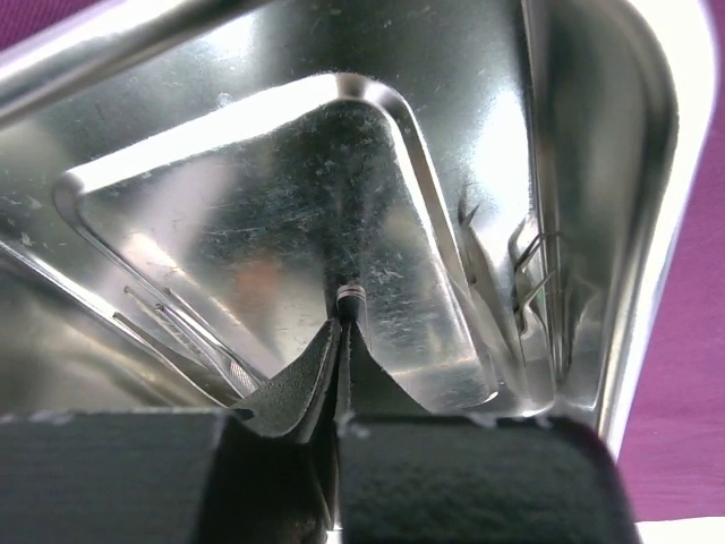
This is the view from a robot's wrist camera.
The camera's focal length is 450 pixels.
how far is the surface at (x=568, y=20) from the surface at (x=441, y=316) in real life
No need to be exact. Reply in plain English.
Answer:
The distance is about 97 millimeters.
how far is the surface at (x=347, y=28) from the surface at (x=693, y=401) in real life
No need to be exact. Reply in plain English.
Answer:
The distance is about 225 millimeters.
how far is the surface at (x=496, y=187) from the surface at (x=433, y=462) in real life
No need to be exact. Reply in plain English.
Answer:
The distance is about 91 millimeters.
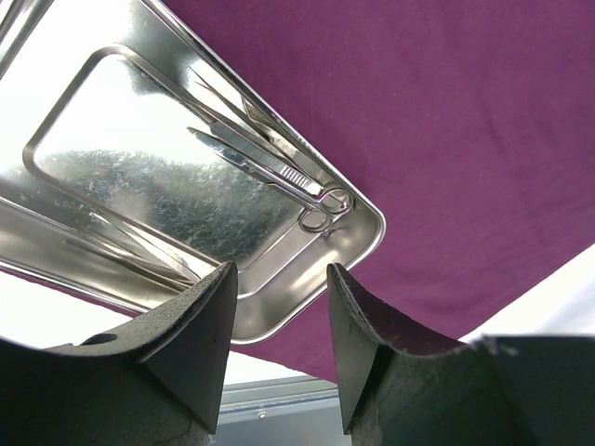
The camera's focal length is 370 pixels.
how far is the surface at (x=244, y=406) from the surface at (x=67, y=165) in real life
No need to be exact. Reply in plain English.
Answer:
The distance is about 355 millimeters.
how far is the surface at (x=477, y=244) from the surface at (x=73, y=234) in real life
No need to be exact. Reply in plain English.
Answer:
The distance is about 366 millimeters.
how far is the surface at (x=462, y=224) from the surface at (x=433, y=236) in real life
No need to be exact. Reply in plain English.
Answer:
The distance is about 32 millimeters.
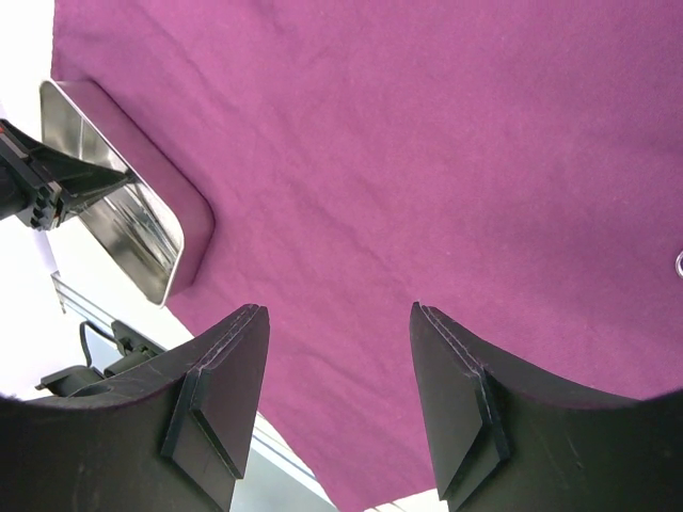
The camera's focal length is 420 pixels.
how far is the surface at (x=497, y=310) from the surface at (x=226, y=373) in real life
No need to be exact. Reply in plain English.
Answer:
The distance is about 221 millimeters.
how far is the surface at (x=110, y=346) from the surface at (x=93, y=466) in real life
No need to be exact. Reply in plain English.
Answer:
The distance is about 779 millimeters.
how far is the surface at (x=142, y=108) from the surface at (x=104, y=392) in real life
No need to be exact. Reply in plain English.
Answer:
The distance is about 409 millimeters.
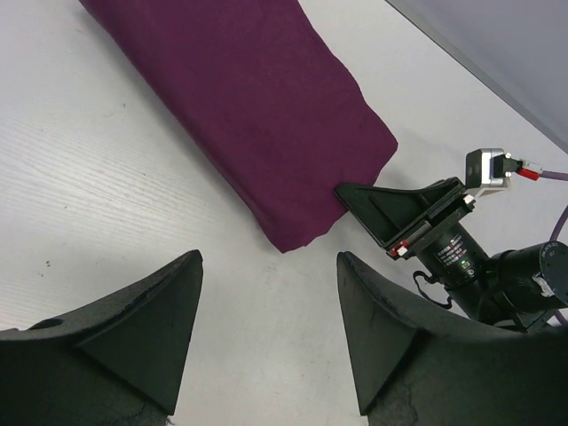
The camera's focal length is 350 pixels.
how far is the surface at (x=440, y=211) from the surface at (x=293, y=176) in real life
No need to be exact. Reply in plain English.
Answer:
The distance is about 151 millimeters.
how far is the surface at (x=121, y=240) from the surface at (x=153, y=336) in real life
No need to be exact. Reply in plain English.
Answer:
The distance is about 267 millimeters.
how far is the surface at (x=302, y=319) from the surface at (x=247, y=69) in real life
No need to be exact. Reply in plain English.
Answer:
The distance is about 286 millimeters.
